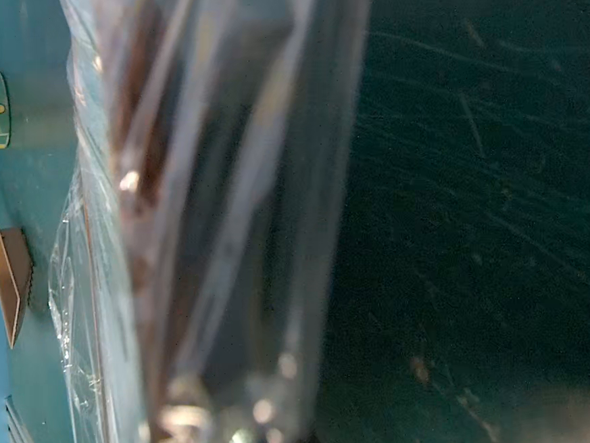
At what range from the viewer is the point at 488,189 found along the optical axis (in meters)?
0.11

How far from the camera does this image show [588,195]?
0.10 m

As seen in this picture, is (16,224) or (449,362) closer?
(449,362)

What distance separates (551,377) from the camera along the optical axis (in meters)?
0.11

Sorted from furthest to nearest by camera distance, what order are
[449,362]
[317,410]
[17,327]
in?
1. [17,327]
2. [317,410]
3. [449,362]

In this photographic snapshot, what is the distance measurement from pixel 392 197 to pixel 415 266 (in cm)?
1.8

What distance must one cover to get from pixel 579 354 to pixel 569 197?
0.100 ft

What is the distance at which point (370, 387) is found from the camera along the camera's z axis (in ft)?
0.48

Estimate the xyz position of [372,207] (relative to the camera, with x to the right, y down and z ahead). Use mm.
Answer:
(21, -4, 135)

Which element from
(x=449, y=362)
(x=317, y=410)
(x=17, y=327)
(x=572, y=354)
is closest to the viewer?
(x=572, y=354)

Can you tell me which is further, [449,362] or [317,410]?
[317,410]

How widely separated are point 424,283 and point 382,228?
0.058 feet

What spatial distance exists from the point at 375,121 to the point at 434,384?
67mm

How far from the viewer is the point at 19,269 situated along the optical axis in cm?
44.0

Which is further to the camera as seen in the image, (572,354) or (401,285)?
(401,285)

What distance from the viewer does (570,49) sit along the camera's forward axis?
9.5cm

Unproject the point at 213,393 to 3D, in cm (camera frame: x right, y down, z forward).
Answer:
(-1.6, 2.9, 8.6)

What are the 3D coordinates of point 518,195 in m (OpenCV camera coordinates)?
(0.048, -0.006, 0.107)

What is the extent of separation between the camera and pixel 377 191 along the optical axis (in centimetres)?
13.2

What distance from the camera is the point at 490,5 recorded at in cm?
10.3

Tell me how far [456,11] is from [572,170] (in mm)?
41

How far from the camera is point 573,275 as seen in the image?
103 millimetres

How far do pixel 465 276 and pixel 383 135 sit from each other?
0.04 m
